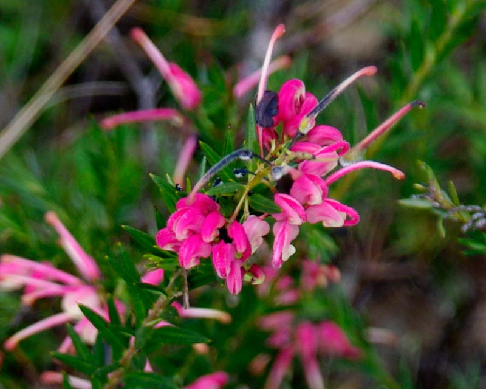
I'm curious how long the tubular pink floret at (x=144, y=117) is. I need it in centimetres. 2.1 cm
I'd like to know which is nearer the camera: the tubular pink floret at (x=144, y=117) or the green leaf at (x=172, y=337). the green leaf
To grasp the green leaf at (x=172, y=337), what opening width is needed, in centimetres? 0.4 cm
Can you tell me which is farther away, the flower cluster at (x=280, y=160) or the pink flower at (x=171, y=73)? the pink flower
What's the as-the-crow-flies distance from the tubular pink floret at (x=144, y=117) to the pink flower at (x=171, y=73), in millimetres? 18 mm
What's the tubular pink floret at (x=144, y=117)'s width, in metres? 0.003 m
